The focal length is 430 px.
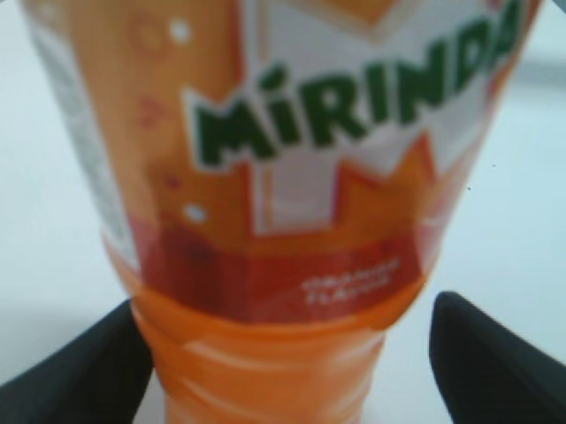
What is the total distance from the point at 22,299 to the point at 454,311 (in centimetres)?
15.5

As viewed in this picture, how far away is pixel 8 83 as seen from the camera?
0.299 meters

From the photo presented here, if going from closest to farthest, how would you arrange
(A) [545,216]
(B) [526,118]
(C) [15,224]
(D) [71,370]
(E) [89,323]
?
(D) [71,370]
(E) [89,323]
(C) [15,224]
(A) [545,216]
(B) [526,118]

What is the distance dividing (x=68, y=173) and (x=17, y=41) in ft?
0.596

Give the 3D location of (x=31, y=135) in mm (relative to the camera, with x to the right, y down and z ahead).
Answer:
(-147, -36, 256)

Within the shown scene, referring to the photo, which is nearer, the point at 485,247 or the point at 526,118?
the point at 485,247

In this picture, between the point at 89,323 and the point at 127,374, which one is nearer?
the point at 127,374

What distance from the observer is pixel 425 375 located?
17.4 centimetres

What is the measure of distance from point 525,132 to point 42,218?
305 millimetres

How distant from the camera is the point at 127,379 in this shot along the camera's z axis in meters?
0.101

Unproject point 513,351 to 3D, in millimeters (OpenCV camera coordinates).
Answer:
(46, 31, 88)

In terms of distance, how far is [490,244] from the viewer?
22.8 centimetres

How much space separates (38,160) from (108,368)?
185 millimetres

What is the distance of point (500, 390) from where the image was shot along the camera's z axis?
0.282 feet

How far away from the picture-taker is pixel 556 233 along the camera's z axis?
237mm

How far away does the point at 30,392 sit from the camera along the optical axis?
0.075 m

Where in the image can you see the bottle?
(283, 194)

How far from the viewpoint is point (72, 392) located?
7.7cm
